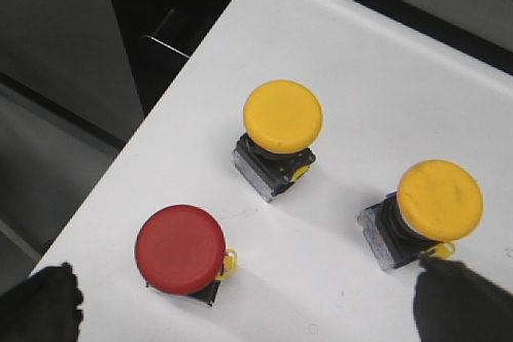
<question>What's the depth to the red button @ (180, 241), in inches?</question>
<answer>8.4 in, roughly.</answer>
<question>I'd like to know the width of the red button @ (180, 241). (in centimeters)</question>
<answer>Maybe 3.7 cm.</answer>
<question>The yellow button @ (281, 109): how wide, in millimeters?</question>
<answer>The yellow button @ (281, 109): about 36 mm.</answer>
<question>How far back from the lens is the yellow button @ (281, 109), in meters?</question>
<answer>0.238 m or so.</answer>
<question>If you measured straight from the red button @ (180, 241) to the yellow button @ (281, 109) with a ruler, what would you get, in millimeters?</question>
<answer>I'd say 78 mm.</answer>
